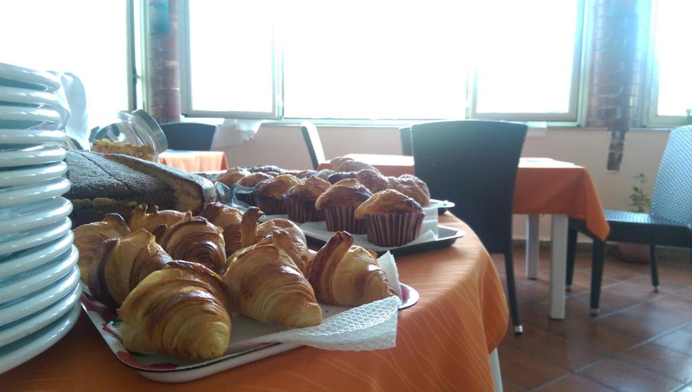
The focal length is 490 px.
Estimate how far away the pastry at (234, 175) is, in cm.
111.4
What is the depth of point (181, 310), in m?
0.325
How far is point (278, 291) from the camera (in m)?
0.375
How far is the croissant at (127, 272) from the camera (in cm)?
39.7
